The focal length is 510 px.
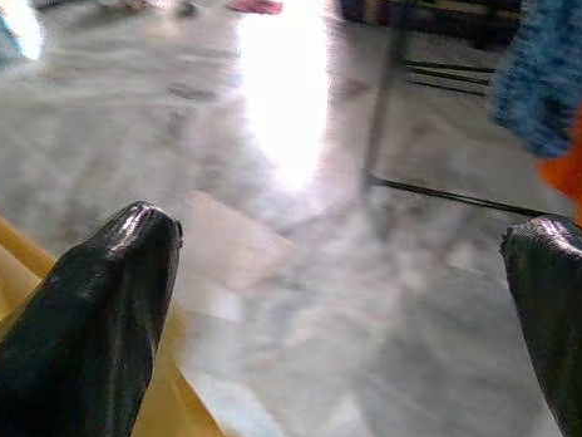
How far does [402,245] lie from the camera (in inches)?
45.26

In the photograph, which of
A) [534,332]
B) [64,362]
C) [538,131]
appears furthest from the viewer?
[538,131]

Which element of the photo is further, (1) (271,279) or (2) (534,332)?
(1) (271,279)

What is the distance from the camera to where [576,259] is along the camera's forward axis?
0.248 ft

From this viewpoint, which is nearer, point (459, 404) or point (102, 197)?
point (459, 404)

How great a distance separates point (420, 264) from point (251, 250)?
370mm

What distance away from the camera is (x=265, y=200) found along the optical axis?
125.2 cm

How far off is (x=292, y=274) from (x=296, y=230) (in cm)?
13.9

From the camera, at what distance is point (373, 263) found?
110.2 centimetres

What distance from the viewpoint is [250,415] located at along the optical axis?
84.2 cm

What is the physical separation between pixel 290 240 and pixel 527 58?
2.126ft

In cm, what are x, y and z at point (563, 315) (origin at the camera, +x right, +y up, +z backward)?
(4.2, -1.5, -7.8)

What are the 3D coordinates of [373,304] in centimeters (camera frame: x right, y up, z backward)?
(16.4, -17.2, -101.1)

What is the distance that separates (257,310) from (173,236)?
35.83 inches

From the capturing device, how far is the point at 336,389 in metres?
0.88

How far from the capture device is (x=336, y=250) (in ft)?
3.69

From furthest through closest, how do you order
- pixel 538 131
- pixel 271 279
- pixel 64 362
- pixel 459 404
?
pixel 271 279, pixel 459 404, pixel 538 131, pixel 64 362

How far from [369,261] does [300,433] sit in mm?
411

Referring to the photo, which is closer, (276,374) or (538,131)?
(538,131)

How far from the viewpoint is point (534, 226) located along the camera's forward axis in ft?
0.30

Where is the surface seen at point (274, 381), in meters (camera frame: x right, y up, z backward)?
(-0.029, -0.283, -0.885)

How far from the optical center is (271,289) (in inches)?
40.58
